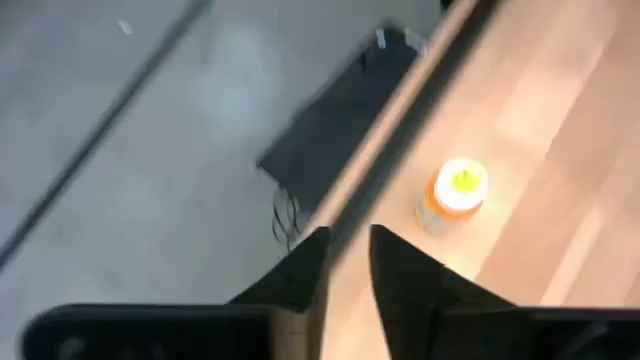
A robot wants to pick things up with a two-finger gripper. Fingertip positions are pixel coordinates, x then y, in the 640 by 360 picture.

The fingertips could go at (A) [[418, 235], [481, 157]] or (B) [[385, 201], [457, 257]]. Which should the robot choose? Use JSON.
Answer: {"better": "A", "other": "misses"}

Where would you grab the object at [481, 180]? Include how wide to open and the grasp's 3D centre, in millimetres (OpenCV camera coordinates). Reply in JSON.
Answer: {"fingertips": [[417, 169], [485, 228]], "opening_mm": 56, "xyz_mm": [83, 10, 210]}

